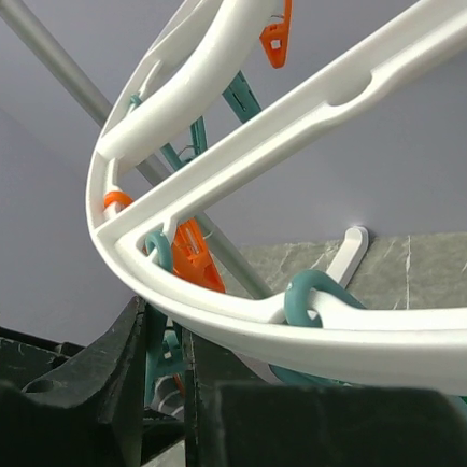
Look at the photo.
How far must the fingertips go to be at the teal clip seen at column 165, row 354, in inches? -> roughly 0.7 inches
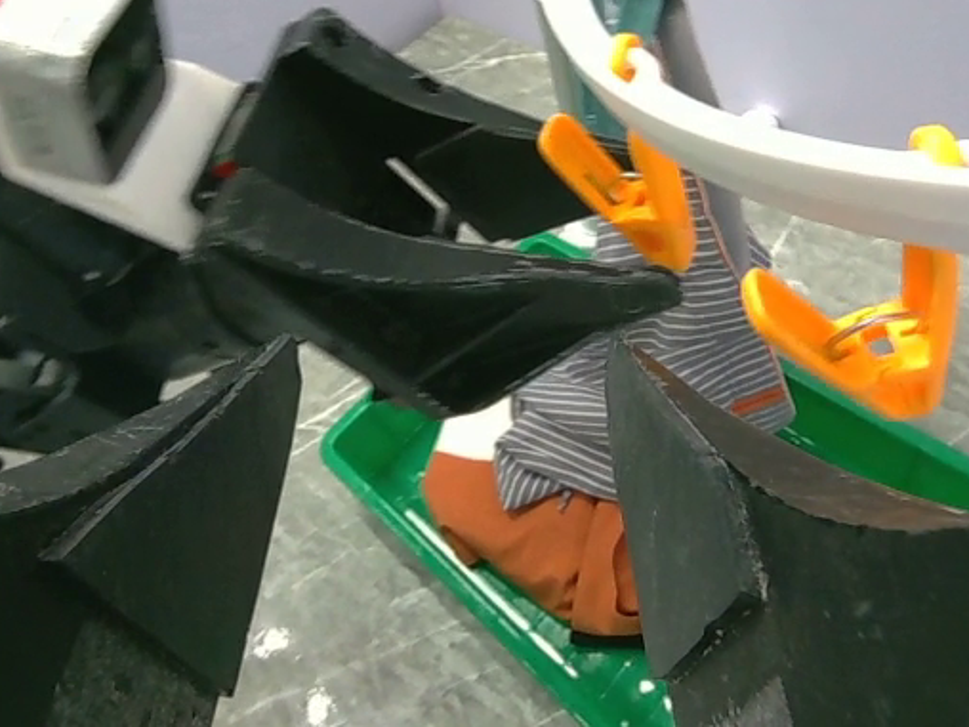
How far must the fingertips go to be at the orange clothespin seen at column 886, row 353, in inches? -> roughly 3.4 inches
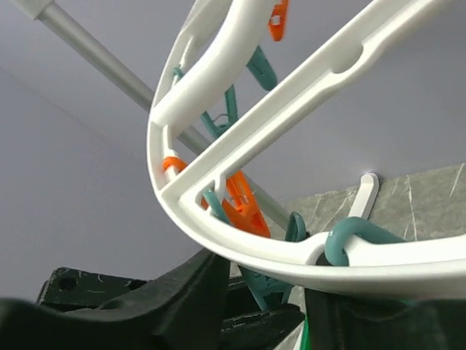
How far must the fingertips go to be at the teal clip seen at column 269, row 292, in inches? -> roughly 1.0 inches
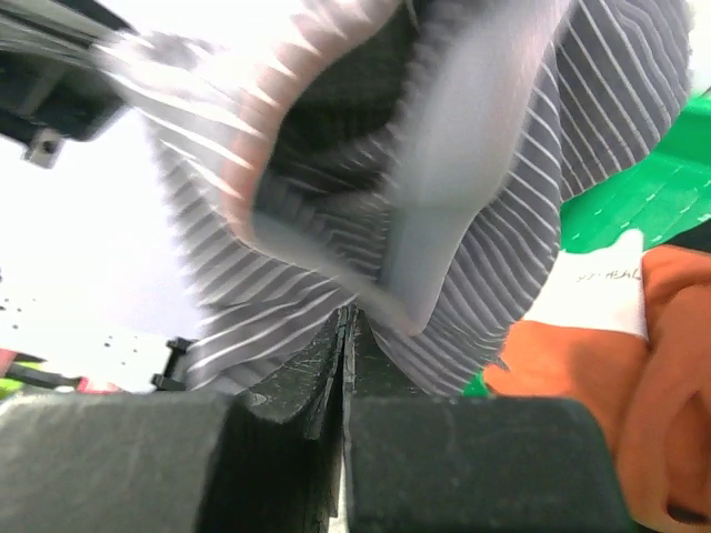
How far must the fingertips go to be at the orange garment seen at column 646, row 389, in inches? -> roughly 6.5 inches
